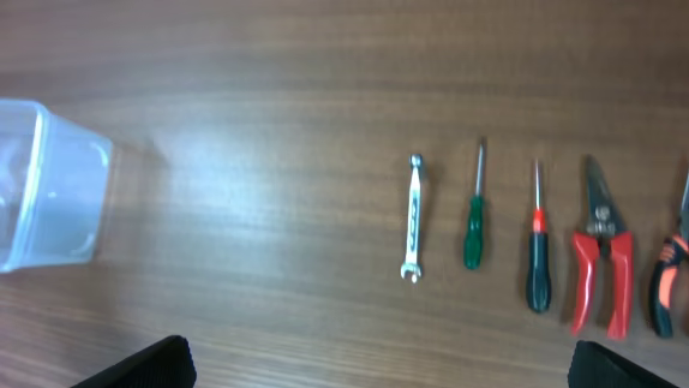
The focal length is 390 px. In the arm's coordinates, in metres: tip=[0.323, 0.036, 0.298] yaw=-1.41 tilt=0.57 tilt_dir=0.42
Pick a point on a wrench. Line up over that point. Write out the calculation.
Wrench: pixel (409, 268)
Spot straight below the gripper: (432, 284)
Error right in the picture: about -0.023 m
Error up in the picture: about 0.017 m
Picture right, in the arm's axes = (cos(yaw), sin(yaw)) = (cos(-1.41), sin(-1.41)) = (0.160, -0.987)
Picture up, in the arm's axes = (-sin(yaw), cos(yaw)) = (0.987, 0.160)
Move = error right * picture right + error up * picture up = -0.023 * (0.160, -0.987) + 0.017 * (0.987, 0.160) = (0.013, 0.025) m
New position = tip + move = (0.323, 0.036) + (0.013, 0.025) = (0.336, 0.061) m
Length of the move = sqrt(0.013^2 + 0.025^2) = 0.028 m
Lined up already (within 0.02 m)? 0.028 >= 0.02, so no
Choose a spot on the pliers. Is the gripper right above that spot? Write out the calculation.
Pliers: pixel (606, 239)
Spot straight below the gripper: (432, 284)
Error right in the picture: about 0.164 m
Error up in the picture: about 0.044 m
Picture right, in the arm's axes = (cos(yaw), sin(yaw)) = (cos(-1.41), sin(-1.41)) = (0.160, -0.987)
Picture up, in the arm's axes = (-sin(yaw), cos(yaw)) = (0.987, 0.160)
Move = error right * picture right + error up * picture up = 0.164 * (0.160, -0.987) + 0.044 * (0.987, 0.160) = (0.070, -0.155) m
New position = tip + move = (0.323, 0.036) + (0.070, -0.155) = (0.393, -0.119) m
Length of the move = sqrt(0.070^2 + (-0.155)^2) = 0.170 m
Lined up (within 0.02 m)? 0.170 >= 0.02, so no
